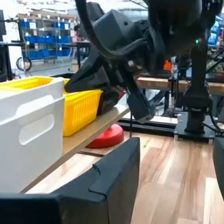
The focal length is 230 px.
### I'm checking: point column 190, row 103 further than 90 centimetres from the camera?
No.

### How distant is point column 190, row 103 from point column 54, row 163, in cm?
About 48.1 centimetres.

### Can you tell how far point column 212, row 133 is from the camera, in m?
About 0.674 metres.

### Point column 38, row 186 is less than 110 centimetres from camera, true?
Yes.

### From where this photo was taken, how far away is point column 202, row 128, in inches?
About 27.0 inches.

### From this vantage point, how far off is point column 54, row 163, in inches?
About 12.0 inches.

